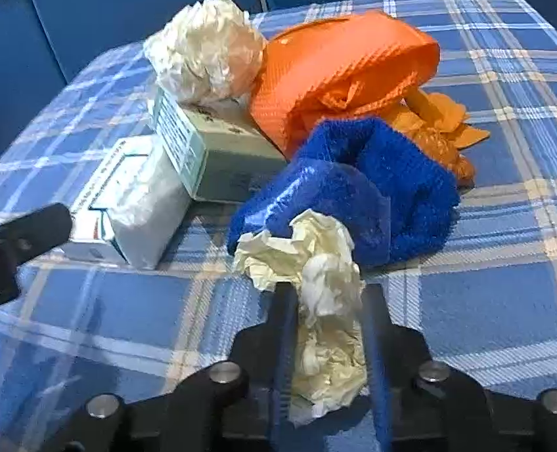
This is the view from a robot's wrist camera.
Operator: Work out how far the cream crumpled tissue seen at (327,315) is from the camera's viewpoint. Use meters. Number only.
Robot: 0.111
